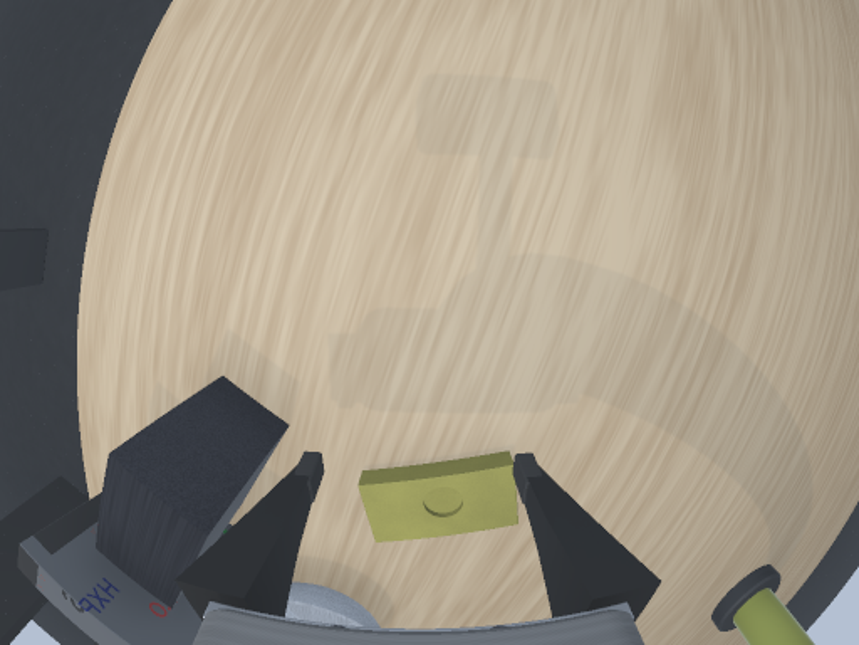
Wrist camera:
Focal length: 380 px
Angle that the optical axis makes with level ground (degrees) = 79
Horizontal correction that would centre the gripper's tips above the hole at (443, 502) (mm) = 43
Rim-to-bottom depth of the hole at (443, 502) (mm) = 4
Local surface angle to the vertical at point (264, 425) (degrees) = 0
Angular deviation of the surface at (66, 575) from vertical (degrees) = 14
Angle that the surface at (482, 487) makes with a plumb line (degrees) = 90
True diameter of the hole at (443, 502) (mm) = 21
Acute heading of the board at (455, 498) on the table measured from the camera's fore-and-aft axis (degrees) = 81
